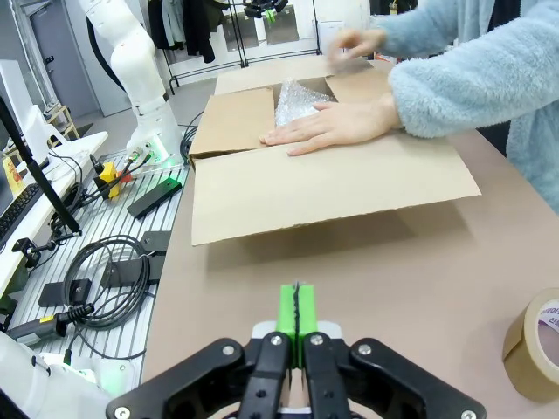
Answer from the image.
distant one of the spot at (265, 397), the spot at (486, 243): spot at (486, 243)
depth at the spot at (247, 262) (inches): 15.3
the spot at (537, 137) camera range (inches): 15.6
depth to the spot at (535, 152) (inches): 16.2
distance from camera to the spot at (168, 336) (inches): 12.6
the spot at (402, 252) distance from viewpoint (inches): 14.2
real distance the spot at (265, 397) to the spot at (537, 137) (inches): 23.1
